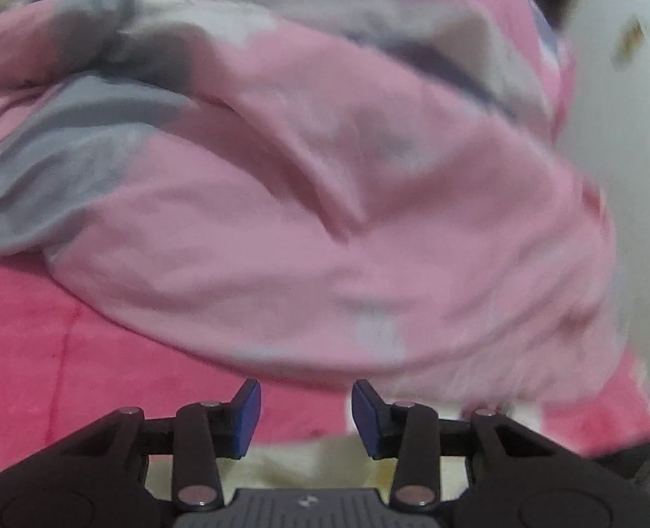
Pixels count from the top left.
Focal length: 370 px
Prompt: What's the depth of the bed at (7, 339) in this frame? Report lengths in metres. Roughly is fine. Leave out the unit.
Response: 0.14

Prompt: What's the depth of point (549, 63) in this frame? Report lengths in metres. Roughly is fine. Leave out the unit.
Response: 0.40

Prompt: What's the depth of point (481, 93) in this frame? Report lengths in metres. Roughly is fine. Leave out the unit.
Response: 0.33

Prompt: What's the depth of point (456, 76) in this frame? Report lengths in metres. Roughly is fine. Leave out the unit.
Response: 0.32

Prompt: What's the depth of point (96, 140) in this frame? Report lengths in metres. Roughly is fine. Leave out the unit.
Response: 0.18

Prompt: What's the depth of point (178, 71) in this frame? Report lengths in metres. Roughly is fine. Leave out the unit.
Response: 0.21

